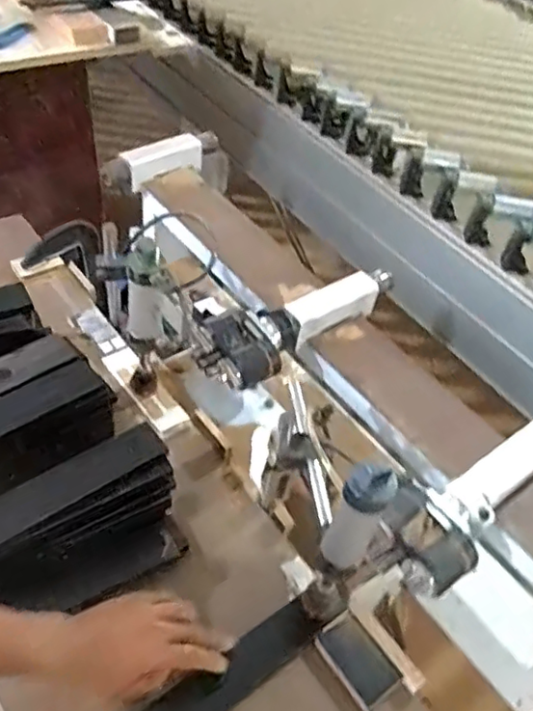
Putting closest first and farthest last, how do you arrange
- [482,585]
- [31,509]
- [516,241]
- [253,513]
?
[31,509] < [253,513] < [482,585] < [516,241]

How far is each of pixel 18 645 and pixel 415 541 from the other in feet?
1.62

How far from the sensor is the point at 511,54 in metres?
2.36

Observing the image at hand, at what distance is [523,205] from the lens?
1.36 metres

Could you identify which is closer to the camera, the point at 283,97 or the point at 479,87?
the point at 283,97

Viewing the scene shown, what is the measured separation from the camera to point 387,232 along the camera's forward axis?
2.04 m

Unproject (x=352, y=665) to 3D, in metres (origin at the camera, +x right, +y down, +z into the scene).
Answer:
(0.103, 0.373, 0.727)

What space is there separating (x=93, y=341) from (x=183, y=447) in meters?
0.26

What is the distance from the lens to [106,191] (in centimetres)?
139.4

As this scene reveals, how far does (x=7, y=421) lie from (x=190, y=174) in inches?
39.28

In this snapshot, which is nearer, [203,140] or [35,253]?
[35,253]

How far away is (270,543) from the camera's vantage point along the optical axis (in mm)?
829

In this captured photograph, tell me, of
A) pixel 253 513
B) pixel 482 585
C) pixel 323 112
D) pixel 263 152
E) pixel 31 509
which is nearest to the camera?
pixel 31 509

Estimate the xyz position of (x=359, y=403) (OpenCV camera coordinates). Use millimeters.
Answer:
(167, 86, 1089)

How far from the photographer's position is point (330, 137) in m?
1.75

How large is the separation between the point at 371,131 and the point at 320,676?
1.37m

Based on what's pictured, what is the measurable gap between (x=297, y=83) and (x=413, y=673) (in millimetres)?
1632

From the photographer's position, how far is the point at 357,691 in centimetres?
71.1

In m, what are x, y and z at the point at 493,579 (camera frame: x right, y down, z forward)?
(0.416, 0.409, 1.099)

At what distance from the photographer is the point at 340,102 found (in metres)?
1.67

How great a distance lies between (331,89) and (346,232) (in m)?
0.51

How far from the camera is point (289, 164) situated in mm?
1944

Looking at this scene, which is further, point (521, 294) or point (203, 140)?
point (203, 140)
